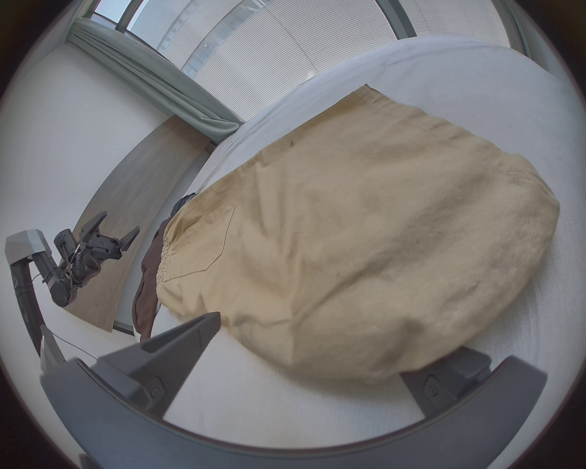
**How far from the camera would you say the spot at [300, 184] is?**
The camera is 16 centimetres from the spot at [300, 184].

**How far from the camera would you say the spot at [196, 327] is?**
The camera is 6 centimetres from the spot at [196, 327].

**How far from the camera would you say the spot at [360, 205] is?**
The camera is 11 centimetres from the spot at [360, 205].

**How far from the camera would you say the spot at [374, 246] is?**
The camera is 9 centimetres from the spot at [374, 246].

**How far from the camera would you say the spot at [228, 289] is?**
The camera is 13 centimetres from the spot at [228, 289].

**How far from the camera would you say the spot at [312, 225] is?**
The camera is 13 centimetres from the spot at [312, 225].

